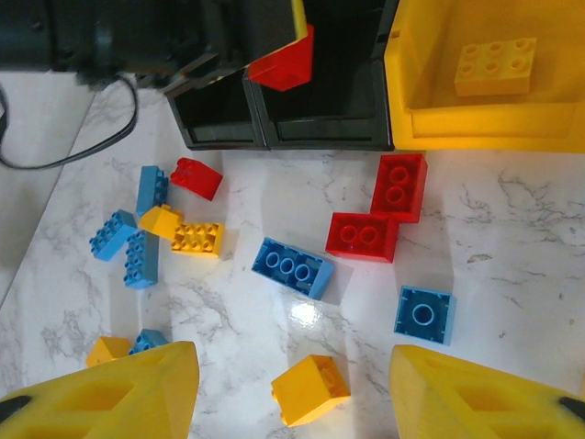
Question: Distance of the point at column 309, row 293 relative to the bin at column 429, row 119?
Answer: 15.1 cm

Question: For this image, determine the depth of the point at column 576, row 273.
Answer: 21.0 cm

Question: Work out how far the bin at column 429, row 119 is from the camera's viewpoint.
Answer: 24.8 cm

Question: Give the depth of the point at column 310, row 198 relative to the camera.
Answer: 33.1 cm

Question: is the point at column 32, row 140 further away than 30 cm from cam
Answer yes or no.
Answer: yes

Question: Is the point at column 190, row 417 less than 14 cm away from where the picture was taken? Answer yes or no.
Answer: yes

